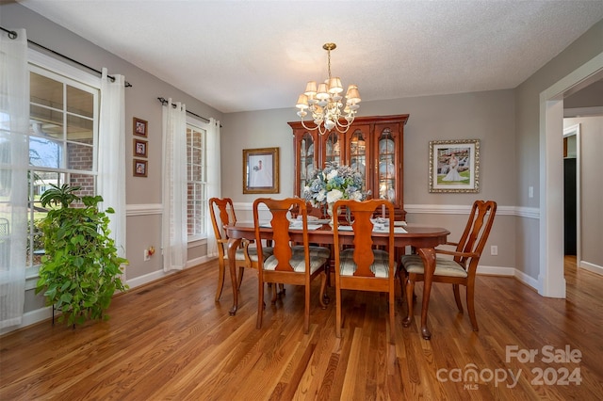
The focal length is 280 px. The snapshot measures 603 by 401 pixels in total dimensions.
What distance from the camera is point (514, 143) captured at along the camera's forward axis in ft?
12.1

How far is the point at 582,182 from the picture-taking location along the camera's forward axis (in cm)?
409

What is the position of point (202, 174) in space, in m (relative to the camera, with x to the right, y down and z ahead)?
(-1.58, -0.41, 4.43)

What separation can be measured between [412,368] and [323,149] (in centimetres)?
290

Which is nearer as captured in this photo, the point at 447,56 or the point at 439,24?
the point at 439,24

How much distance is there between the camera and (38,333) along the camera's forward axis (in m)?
2.05

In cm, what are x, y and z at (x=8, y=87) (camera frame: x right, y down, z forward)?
(-210, -81, 200)

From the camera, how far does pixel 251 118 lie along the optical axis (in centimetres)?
473

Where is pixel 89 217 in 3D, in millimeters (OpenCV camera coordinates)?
(-1671, 137, 2199)

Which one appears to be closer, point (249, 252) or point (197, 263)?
point (249, 252)

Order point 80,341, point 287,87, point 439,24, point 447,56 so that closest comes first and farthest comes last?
point 80,341, point 439,24, point 447,56, point 287,87

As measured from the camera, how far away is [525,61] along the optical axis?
2943 millimetres

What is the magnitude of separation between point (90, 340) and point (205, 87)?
3.06m

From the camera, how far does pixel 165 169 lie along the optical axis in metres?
3.53

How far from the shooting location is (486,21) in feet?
7.39

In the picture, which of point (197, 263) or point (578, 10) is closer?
point (578, 10)

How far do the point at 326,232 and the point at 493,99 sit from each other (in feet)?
10.8

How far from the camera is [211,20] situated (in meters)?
2.28

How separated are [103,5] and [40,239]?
6.37 feet

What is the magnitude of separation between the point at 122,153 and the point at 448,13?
3.19m

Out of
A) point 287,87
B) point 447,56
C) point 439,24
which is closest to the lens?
point 439,24

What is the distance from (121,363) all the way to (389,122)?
11.9 feet

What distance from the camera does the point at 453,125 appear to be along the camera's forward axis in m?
3.88
